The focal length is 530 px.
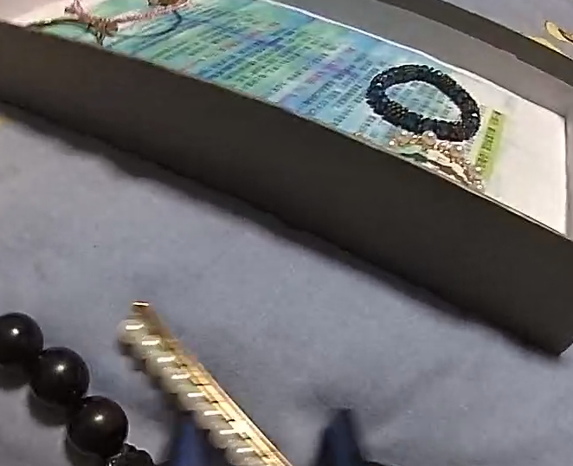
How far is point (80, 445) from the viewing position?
0.105 meters

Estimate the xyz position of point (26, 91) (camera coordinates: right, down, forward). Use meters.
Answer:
(-0.092, -0.053, 0.171)

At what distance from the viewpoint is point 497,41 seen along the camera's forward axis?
10.54 inches

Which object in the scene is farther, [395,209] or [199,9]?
[199,9]

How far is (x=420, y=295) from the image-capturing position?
0.455 ft

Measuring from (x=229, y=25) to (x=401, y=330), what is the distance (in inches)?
7.96

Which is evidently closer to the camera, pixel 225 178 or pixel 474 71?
pixel 225 178

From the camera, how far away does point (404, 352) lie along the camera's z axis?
0.412 ft

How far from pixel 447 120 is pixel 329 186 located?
11.6 centimetres

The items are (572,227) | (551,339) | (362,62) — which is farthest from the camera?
(362,62)

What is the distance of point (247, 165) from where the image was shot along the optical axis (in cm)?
14.7

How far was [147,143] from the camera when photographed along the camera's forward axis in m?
0.159

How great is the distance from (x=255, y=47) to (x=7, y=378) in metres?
0.193

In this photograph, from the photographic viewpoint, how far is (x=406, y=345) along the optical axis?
5.00 inches

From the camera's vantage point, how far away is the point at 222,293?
131 mm

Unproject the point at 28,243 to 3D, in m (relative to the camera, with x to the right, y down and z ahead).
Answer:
(-0.071, 0.002, 0.136)

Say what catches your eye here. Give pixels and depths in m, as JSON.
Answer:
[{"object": "pearl clip", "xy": [211, 408], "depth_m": 0.112}]

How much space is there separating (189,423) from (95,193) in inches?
2.99
